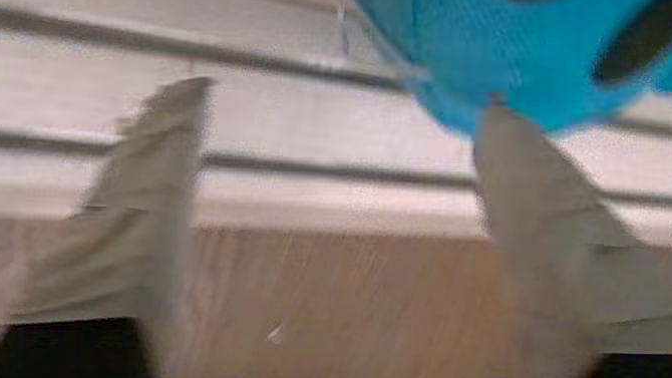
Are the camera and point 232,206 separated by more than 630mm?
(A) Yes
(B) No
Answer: B
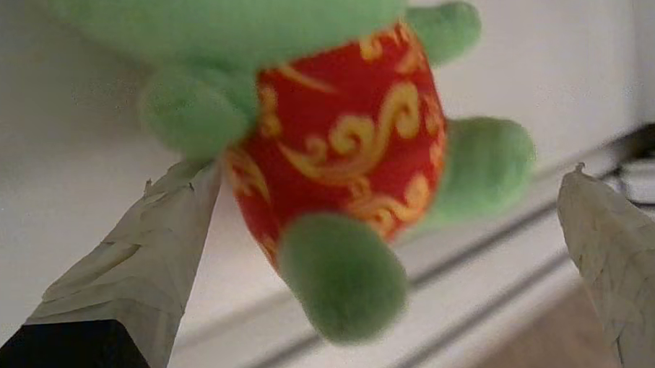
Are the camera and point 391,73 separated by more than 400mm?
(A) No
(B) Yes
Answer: A
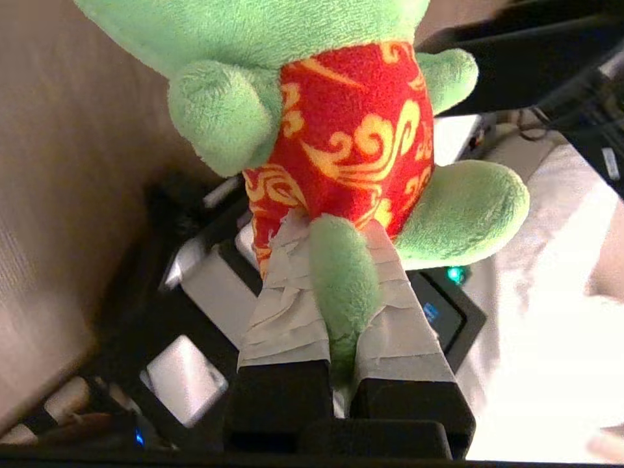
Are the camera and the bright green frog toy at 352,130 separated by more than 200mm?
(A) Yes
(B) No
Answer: B
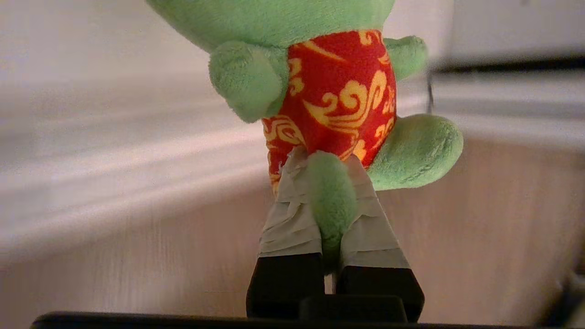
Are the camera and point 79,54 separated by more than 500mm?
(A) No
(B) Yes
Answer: A
